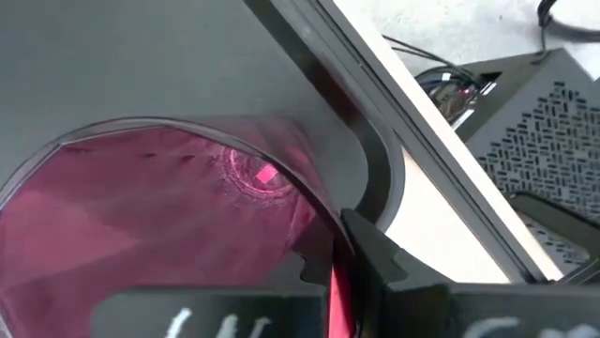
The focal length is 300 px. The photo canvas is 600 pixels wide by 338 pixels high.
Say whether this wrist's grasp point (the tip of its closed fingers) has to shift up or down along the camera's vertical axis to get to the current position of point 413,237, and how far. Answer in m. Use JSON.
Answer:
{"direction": "down", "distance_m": 0.032}

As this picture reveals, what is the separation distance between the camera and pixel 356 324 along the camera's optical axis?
7.7 centimetres

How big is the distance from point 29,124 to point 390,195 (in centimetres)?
26.2

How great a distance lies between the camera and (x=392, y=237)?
0.230 meters

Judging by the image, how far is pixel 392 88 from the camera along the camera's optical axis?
18.3 cm

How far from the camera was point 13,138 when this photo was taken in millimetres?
219

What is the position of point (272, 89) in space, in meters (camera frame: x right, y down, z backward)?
(-0.019, -0.053, -0.201)

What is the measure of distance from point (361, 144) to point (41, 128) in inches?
9.03

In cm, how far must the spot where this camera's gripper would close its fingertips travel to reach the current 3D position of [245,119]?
11.3

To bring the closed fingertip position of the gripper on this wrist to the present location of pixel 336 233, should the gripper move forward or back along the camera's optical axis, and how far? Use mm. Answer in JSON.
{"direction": "back", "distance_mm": 23}

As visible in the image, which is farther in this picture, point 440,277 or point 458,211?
point 458,211

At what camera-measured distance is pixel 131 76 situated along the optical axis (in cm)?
20.2

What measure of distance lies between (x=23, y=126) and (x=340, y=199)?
0.236 meters

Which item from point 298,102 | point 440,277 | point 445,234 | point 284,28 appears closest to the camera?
point 440,277

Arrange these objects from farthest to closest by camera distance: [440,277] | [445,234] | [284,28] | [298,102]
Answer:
[445,234] > [298,102] > [284,28] > [440,277]

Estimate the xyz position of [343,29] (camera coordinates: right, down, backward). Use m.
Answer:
(0.024, -0.080, -0.172)

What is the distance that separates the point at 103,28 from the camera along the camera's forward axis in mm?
194

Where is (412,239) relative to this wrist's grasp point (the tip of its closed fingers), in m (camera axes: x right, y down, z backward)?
(0.074, 0.035, -0.121)

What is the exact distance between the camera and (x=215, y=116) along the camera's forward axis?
208 millimetres

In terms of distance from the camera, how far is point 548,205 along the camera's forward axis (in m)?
0.226

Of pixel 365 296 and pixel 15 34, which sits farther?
pixel 15 34

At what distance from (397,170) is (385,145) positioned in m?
0.020

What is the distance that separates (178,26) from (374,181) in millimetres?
165

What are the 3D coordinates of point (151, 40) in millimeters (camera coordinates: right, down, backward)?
(-98, -84, -195)

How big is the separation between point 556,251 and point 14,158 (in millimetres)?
402

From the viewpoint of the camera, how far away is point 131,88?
0.672 ft

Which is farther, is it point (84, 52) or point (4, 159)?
point (4, 159)
